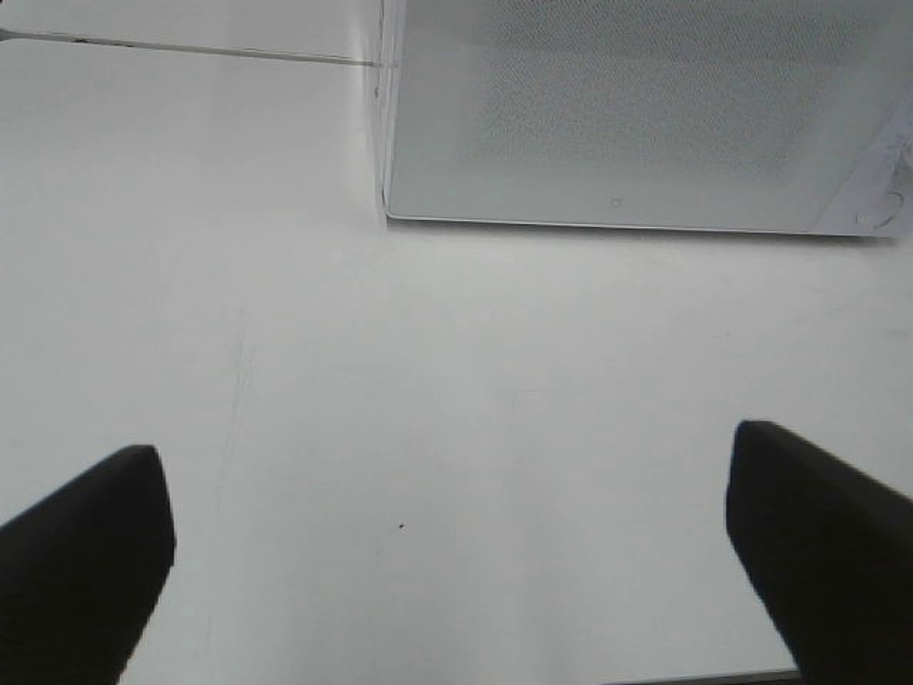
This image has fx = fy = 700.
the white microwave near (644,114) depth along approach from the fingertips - 33.5 centimeters
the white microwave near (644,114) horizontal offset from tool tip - right 11.9 centimeters
